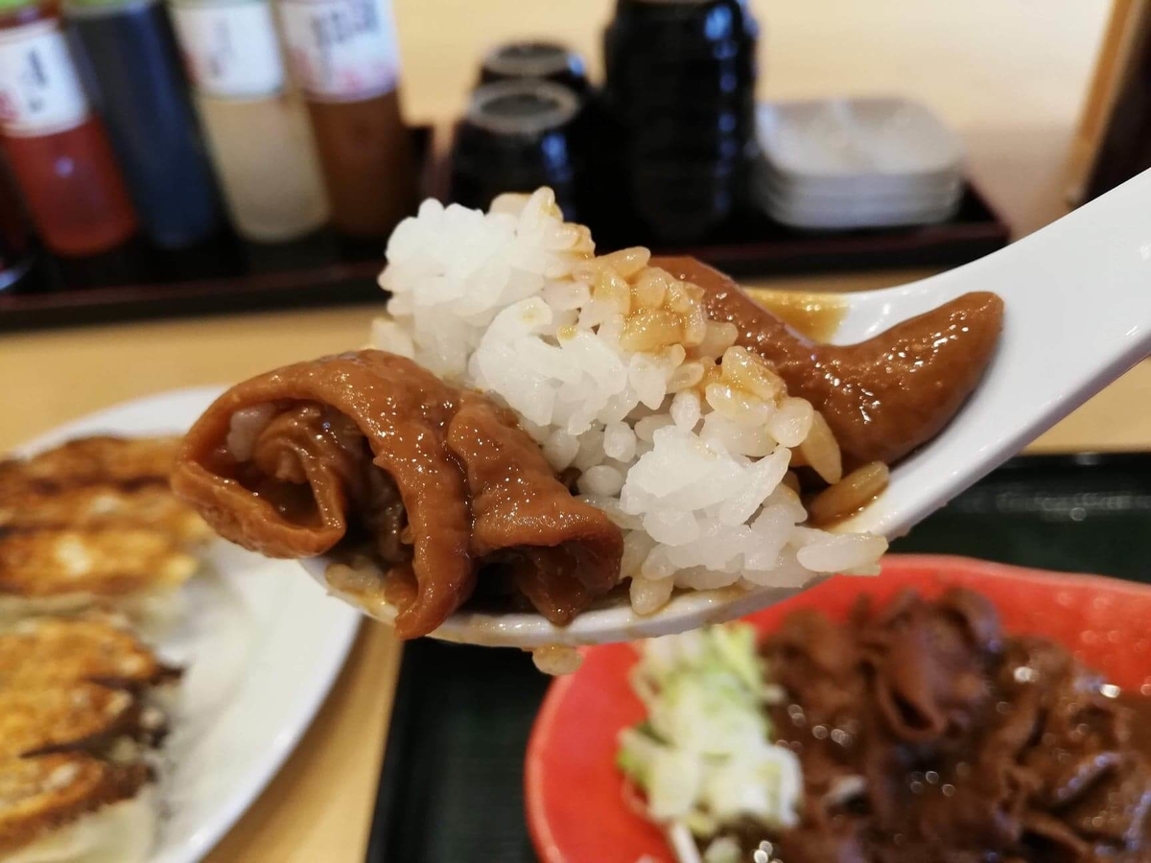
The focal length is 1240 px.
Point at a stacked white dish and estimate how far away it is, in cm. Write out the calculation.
Pixel: (856, 165)
Endpoints: (761, 160), (961, 169)
Apparent span = √((961 - 761)² + (169 - 160)²) = 200 px
Physical span ≈ 8.8 cm
Distance from the camera = focal length · physical span / apparent span = 1240 · 8.8 / 200 = 54.6 cm
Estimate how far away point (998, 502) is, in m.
0.445
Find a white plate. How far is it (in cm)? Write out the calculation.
Pixel: (857, 139)
Endpoints: (759, 132), (961, 146)
Apparent span = √((961 - 759)² + (146 - 132)²) = 202 px
Physical span ≈ 9.2 cm
Distance from the camera = focal length · physical span / apparent span = 1240 · 9.2 / 202 = 56.5 cm
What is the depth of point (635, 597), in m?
0.305
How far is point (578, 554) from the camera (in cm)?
30.0
